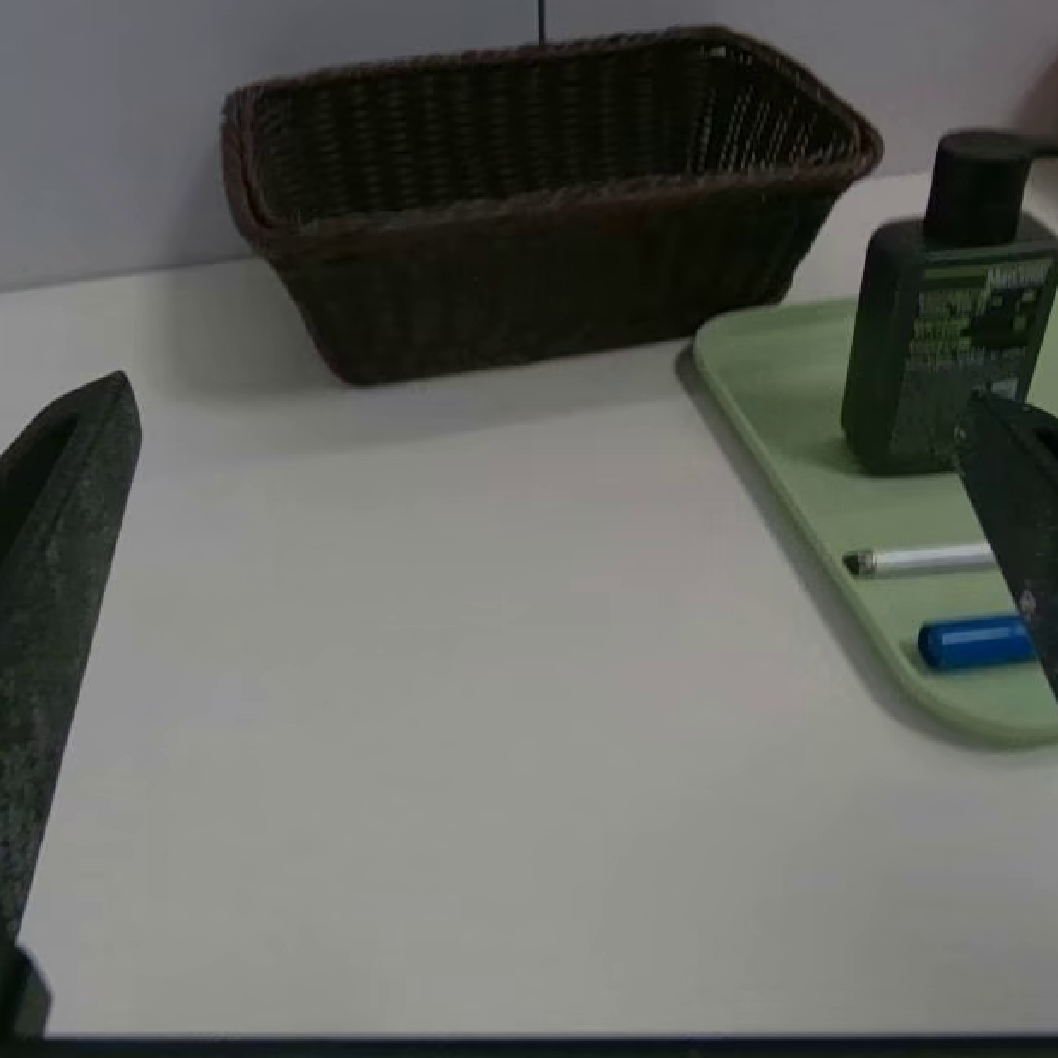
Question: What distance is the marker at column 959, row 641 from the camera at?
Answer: 36.0 cm, roughly.

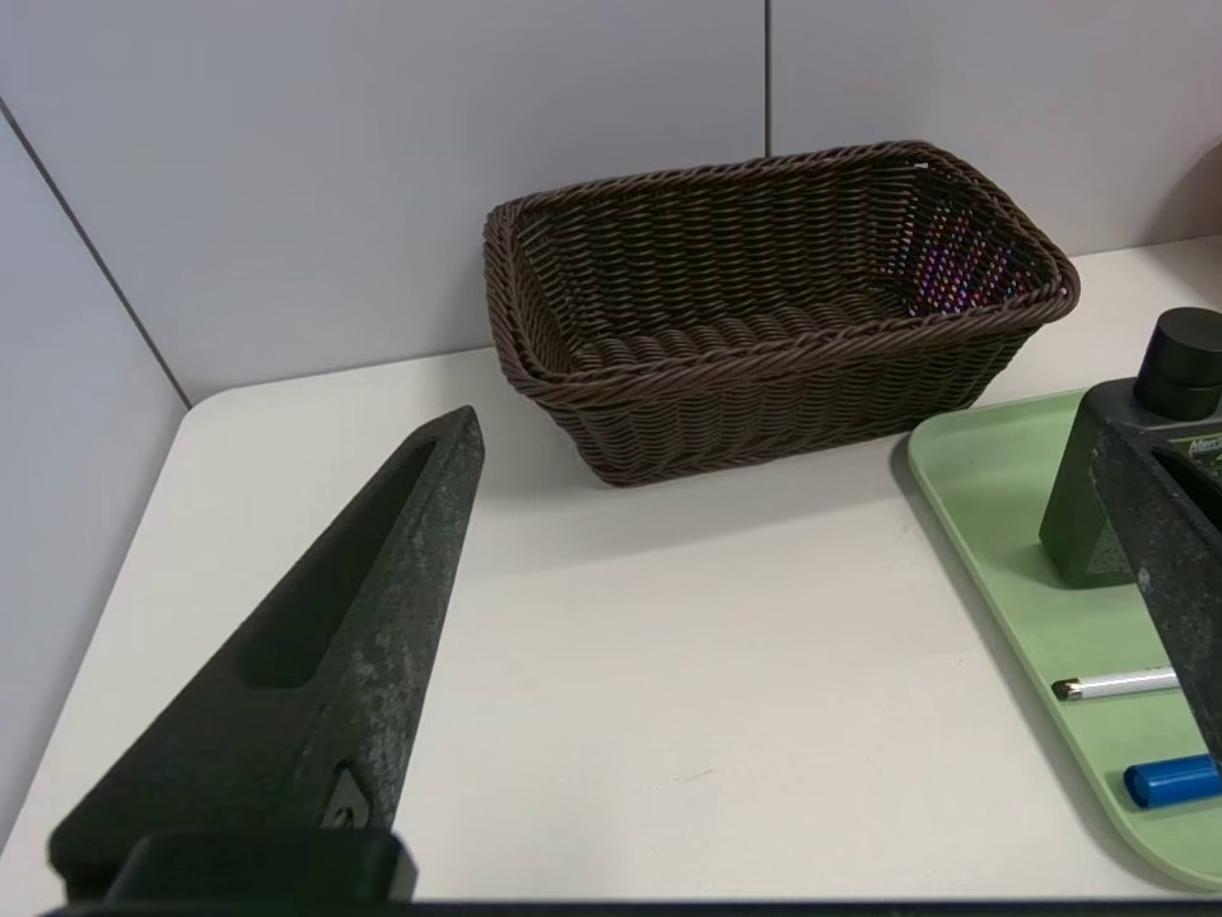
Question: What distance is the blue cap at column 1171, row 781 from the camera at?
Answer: 30.6 cm, roughly.

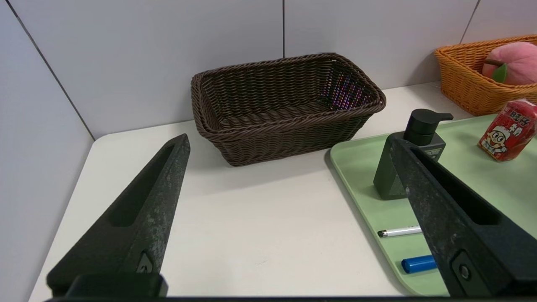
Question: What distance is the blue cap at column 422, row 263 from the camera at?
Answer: 30.7 cm, roughly.

